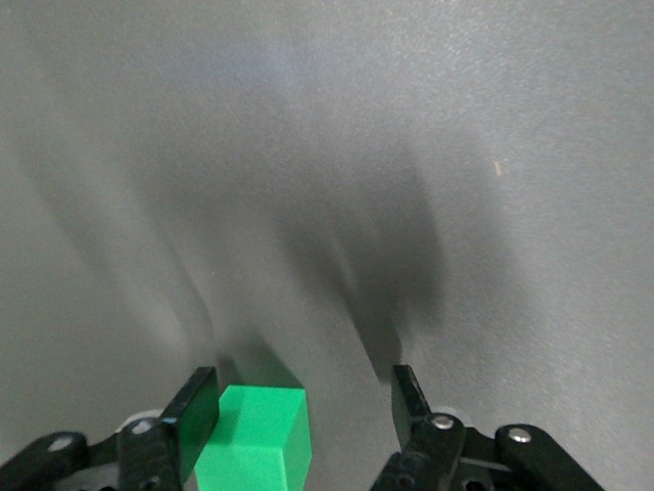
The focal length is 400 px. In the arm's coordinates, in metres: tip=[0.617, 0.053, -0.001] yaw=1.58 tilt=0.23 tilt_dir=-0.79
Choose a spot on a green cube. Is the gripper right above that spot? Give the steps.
Green cube: at (257, 439)
Where the gripper would land: (305, 399)
Offset right in the image: about -0.011 m
Offset up in the image: about 0.004 m
Image right, in the arm's axes = (cos(yaw), sin(yaw)) = (cos(1.58), sin(1.58)) = (-0.009, 1.000)
Image up, in the arm's axes = (-sin(yaw), cos(yaw)) = (-1.000, -0.009)
Move = offset right * image right + offset up * image up = -0.011 * (-0.009, 1.000) + 0.004 * (-1.000, -0.009) = (-0.004, -0.011) m
Goal = tip + move = (0.617, 0.053) + (-0.004, -0.011) = (0.613, 0.042) m
Length of the move = sqrt((-0.004)^2 + (-0.011)^2) = 0.012 m
Lined up (within 0.02 m)? 0.012 < 0.02, so yes
